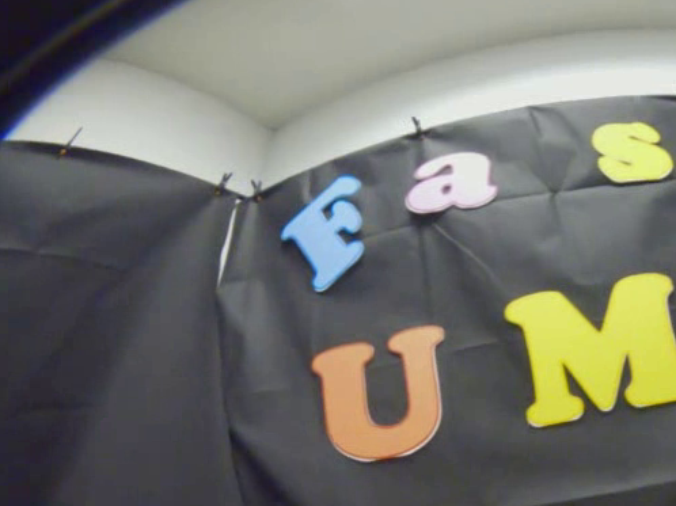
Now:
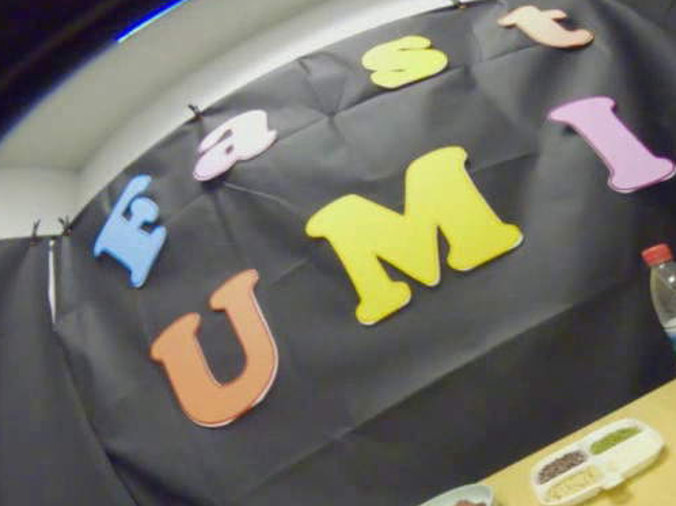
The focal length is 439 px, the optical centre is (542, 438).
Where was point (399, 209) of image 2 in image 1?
[597, 324]
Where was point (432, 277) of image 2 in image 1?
[607, 403]
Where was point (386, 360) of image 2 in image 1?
[539, 462]
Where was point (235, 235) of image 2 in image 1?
[432, 284]
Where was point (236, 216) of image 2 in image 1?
[438, 265]
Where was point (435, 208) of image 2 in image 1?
[629, 335]
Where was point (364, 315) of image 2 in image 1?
[534, 416]
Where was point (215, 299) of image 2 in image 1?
[394, 340]
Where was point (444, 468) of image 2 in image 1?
out of view
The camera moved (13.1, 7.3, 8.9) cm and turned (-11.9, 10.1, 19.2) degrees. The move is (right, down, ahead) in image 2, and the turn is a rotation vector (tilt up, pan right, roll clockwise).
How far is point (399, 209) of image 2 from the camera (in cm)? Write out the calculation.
Same point in image 1: (597, 324)
Lens distortion: too large to triangulate
Estimated depth ~ 72.1 cm
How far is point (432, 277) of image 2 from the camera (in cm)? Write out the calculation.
Same point in image 1: (607, 403)
Lens distortion: too large to triangulate
Estimated depth ~ 76.5 cm
